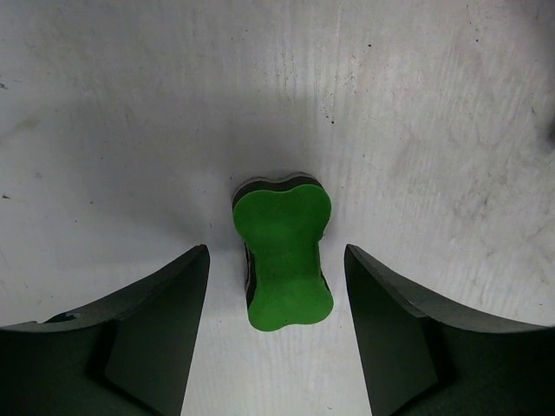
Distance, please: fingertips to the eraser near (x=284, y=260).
About 0.008 meters.
